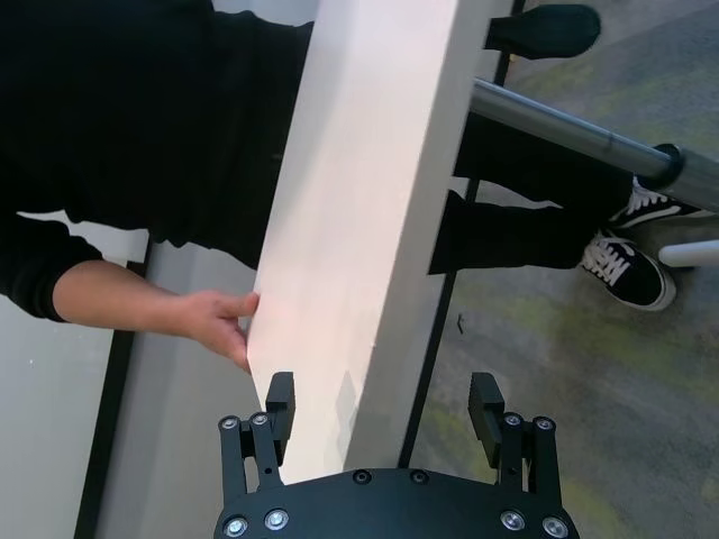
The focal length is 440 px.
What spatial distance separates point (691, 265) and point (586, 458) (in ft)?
1.486

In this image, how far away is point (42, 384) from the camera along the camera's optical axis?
47.64 inches

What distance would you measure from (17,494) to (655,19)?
80.06 inches

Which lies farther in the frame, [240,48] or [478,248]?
[478,248]

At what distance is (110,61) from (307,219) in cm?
36.0

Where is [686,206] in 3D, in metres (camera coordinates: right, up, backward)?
(0.606, 0.124, -0.795)

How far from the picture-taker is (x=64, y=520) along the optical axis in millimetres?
1278

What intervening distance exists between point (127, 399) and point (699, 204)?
1399 mm

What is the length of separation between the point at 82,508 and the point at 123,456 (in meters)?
0.183

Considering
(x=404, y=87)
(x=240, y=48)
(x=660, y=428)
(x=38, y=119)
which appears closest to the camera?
(x=404, y=87)

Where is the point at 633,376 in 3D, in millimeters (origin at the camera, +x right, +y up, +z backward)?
(558, -206, -875)

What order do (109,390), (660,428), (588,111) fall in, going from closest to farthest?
(660,428) → (588,111) → (109,390)

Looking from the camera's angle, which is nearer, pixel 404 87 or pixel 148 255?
pixel 404 87

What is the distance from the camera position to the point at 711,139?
0.827 meters

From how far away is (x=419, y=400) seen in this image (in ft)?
5.246

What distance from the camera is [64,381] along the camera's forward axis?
1.229 m

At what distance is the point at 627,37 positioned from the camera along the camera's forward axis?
105.4 cm

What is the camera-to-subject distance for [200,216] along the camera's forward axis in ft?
2.035

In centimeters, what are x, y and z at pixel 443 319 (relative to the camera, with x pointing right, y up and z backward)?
(31.7, -16.2, -157.6)

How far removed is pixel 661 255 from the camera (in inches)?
32.32

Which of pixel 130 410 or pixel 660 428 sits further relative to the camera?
pixel 130 410

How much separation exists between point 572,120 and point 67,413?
1.423 m

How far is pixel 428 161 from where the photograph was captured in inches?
6.77
